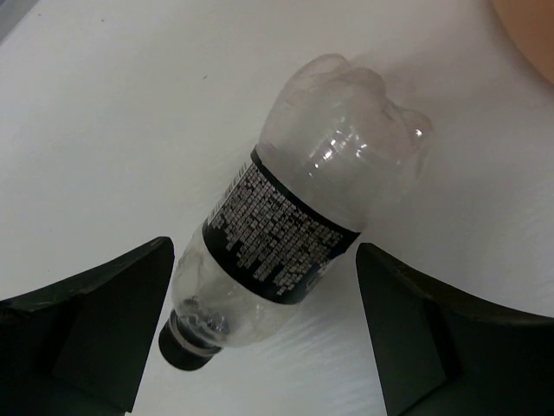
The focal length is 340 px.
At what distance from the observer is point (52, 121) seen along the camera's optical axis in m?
0.214

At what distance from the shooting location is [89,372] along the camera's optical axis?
86mm

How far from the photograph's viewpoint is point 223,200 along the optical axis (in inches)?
5.34

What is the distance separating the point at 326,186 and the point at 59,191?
7.30 inches

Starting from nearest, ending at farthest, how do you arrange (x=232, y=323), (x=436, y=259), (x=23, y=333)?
(x=23, y=333) → (x=232, y=323) → (x=436, y=259)

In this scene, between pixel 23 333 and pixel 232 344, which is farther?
pixel 232 344

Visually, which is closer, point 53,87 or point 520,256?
point 520,256

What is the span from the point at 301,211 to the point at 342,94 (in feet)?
0.143

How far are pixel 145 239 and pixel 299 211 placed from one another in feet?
0.400

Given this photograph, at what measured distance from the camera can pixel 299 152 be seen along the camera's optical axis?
0.397 ft

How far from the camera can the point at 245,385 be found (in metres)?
0.193

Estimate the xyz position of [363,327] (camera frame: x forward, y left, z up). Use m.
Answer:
(0.174, -0.045, -0.059)

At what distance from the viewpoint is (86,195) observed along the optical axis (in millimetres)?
211

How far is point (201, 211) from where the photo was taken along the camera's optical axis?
192 millimetres

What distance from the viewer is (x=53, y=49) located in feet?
0.686

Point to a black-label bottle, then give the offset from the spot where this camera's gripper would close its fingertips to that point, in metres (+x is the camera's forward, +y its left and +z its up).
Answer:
[293,234], offset (-0.030, -0.012, 0.009)

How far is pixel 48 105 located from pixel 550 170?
277mm

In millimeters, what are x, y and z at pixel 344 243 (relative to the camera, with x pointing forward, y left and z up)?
(125, -25, -12)
